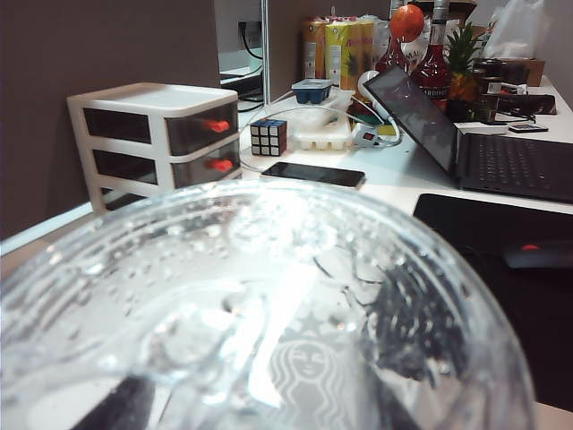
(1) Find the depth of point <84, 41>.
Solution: 49.0 centimetres.
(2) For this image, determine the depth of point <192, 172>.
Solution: 47.0 centimetres.
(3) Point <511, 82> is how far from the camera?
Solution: 131.5 centimetres.
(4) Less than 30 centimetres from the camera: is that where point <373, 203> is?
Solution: Nope.
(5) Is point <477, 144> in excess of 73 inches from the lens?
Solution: Nope.
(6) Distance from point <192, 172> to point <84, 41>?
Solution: 20.9 centimetres.
